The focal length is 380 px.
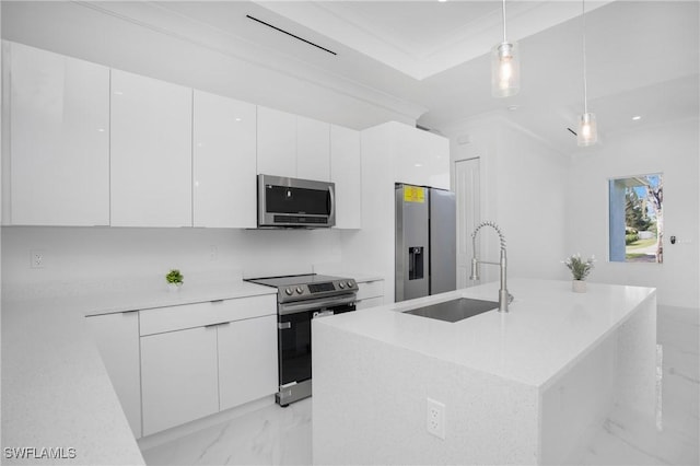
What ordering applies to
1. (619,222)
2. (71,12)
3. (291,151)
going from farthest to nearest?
(619,222) > (291,151) > (71,12)

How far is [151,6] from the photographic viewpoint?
8.13 feet

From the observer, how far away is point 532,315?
1.90 metres

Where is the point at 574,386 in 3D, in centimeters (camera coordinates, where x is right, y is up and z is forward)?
(125, -85, 208)

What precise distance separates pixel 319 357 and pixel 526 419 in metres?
0.94

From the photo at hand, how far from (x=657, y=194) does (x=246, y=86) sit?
6875mm

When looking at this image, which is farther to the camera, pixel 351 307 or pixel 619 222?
pixel 619 222

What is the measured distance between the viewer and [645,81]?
12.7ft

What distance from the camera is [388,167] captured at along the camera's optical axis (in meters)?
3.52

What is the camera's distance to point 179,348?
2289 millimetres

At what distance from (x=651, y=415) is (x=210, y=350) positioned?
9.75ft

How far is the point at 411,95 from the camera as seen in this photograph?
4.19 m

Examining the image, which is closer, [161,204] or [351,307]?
[161,204]

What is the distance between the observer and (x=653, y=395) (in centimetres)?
256

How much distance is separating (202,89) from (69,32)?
86cm

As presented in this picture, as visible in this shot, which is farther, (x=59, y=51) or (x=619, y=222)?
(x=619, y=222)

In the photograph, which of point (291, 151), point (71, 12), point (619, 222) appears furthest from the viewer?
point (619, 222)

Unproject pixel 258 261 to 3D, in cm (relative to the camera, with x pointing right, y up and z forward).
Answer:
(-81, -26, 335)

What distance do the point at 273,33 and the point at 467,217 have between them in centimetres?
354

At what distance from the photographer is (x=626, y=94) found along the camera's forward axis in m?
4.86

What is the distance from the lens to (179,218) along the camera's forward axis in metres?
2.57

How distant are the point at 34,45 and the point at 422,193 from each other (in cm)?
310

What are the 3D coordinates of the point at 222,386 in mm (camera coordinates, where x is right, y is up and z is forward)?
(-833, -1004, 2455)
